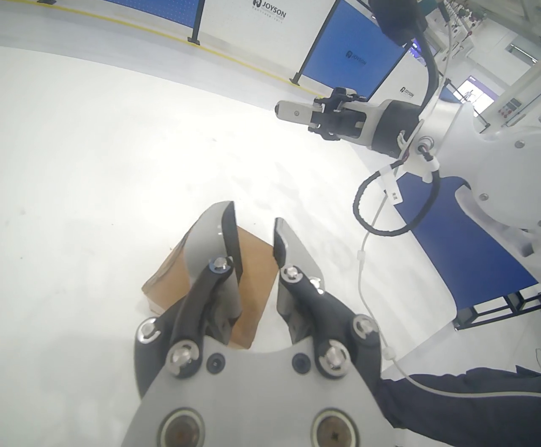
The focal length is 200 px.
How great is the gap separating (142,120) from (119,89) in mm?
90

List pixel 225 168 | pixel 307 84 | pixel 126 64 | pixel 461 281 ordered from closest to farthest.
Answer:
pixel 225 168, pixel 461 281, pixel 126 64, pixel 307 84

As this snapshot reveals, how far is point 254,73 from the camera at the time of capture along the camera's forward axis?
2505 millimetres

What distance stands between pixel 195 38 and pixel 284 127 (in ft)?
9.02

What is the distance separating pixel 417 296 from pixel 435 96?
355 millimetres

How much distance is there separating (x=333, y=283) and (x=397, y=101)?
0.790ft

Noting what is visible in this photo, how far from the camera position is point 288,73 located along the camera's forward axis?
2.85 meters

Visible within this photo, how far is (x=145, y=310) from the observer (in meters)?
0.18

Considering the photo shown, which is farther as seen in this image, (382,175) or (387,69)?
(387,69)

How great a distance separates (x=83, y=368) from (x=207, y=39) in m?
3.25

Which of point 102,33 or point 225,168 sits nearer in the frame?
point 225,168

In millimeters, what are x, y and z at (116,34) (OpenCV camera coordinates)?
(-1371, -1772, 1727)

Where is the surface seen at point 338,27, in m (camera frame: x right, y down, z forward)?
(0.983, -2.541, 2.462)

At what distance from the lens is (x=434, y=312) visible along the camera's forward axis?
370 millimetres

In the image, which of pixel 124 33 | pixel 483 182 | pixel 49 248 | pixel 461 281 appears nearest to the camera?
pixel 483 182

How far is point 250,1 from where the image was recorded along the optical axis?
2091 mm

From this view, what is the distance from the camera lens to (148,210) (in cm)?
24.2

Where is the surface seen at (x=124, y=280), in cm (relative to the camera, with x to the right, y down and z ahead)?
(-13.4, 5.5, 19.2)

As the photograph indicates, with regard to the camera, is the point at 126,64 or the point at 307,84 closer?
the point at 126,64

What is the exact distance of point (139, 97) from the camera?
352 mm

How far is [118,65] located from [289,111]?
202.4cm

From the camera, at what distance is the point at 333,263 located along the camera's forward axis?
0.33m

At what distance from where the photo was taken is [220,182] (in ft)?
1.05
